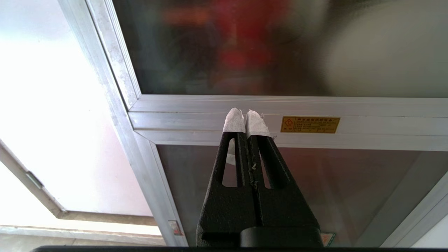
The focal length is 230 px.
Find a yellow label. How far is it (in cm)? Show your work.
Location: (298, 124)
Edge pixels: (282, 124), (337, 125)
Size in the image = sqrt((337 - 282)^2 + (125 - 124)^2) = 55 px
Real size: about 8.7 cm
Depth = focal length * real size / size in the image = 230 * 8.7 / 55 = 36.4 cm
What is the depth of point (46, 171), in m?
0.89
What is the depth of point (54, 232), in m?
1.14
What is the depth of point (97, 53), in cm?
32.2
